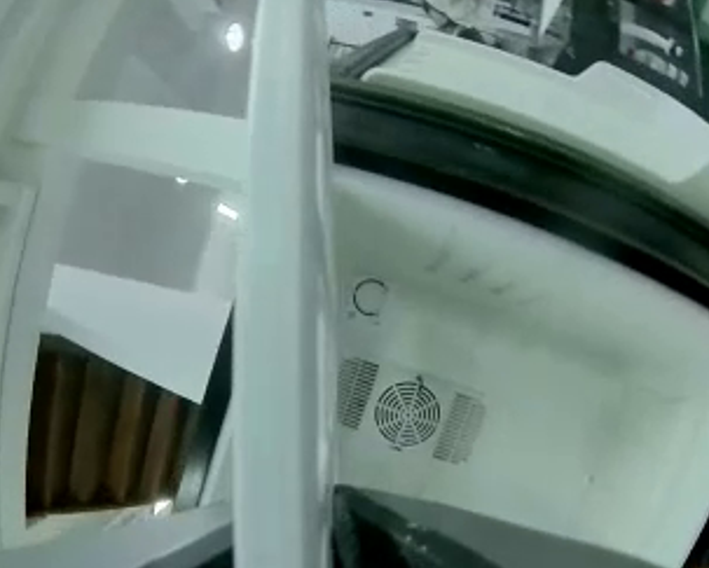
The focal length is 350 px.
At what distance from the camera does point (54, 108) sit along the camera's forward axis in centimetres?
122.4

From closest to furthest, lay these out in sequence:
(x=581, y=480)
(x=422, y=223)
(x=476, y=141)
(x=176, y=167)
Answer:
(x=476, y=141) → (x=422, y=223) → (x=581, y=480) → (x=176, y=167)

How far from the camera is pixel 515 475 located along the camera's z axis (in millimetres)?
412

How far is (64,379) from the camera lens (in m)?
1.67

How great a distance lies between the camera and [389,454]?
425 millimetres

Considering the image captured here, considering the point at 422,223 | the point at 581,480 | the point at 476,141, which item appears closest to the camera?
the point at 476,141

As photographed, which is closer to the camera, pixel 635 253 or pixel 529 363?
pixel 635 253

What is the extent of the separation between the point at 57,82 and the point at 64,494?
2.57 meters

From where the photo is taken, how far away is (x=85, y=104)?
3.973 ft

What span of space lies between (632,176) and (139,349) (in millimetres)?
1718

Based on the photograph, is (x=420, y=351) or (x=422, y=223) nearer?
(x=422, y=223)

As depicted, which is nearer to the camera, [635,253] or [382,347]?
[635,253]

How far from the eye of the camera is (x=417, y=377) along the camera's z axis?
1.429 ft

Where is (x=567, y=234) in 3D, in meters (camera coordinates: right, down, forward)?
(0.151, -0.037, 0.235)

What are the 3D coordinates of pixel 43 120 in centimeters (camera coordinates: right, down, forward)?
(-141.1, -80.5, 122.3)

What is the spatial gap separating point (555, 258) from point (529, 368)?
0.22 m

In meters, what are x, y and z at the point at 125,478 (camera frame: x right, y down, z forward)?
(-1.676, 1.414, 2.047)

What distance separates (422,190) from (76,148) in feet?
5.43

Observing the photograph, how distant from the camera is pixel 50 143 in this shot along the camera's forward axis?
121.9 centimetres

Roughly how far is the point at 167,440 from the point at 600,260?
287.8 cm

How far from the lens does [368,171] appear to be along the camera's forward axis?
25.0 centimetres

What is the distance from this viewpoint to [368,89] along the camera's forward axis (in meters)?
0.21

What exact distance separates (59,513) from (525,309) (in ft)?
9.80
